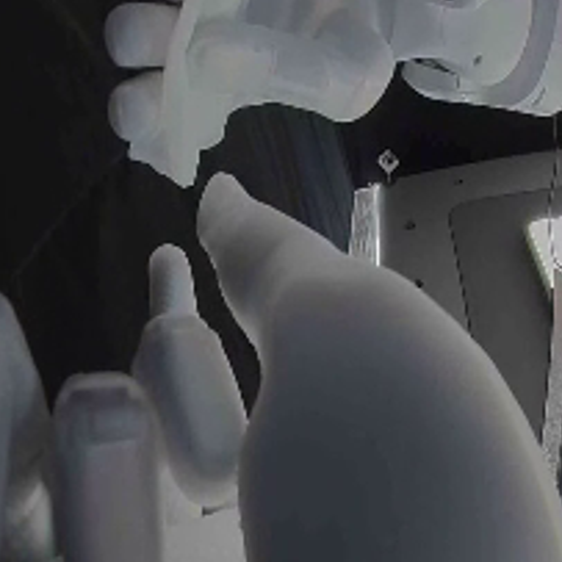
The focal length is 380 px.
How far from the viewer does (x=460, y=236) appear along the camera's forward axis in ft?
7.043

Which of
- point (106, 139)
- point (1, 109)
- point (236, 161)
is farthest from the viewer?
point (236, 161)

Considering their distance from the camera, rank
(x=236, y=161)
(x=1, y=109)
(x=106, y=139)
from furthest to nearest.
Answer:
(x=236, y=161), (x=106, y=139), (x=1, y=109)

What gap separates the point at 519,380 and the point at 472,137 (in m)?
1.764

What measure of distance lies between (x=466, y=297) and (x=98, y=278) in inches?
69.52

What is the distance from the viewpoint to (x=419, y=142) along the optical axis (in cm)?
276.2

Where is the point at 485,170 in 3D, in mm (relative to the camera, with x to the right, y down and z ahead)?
(1500, -682, 2496)

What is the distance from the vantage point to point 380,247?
7.997 feet

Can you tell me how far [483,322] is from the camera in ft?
5.433

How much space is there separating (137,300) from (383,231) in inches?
84.42

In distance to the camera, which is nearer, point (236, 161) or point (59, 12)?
point (59, 12)

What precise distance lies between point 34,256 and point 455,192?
8.539 ft

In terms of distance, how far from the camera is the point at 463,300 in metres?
1.806

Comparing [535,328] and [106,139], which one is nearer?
[106,139]

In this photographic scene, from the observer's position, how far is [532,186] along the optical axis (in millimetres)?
2147

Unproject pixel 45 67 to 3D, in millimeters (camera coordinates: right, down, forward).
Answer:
(-392, -302, 527)

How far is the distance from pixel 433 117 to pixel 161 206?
2471 mm

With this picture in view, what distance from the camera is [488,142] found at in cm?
254.1

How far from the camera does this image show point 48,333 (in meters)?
0.492

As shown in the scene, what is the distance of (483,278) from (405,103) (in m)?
1.346

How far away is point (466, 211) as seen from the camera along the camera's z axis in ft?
7.482

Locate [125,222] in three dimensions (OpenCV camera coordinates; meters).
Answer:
(-0.298, -0.095, 0.685)

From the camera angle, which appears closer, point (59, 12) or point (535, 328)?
point (59, 12)
